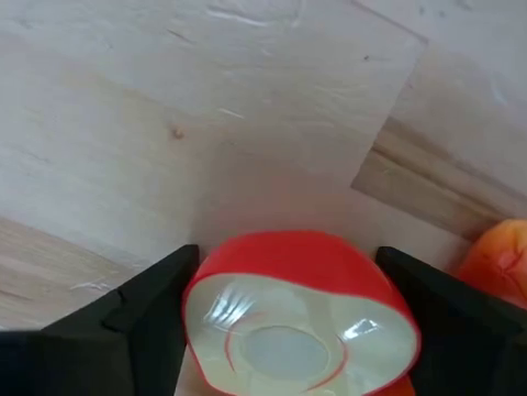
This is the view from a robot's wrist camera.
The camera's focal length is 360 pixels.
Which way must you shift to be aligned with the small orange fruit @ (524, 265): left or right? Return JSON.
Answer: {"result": "right"}
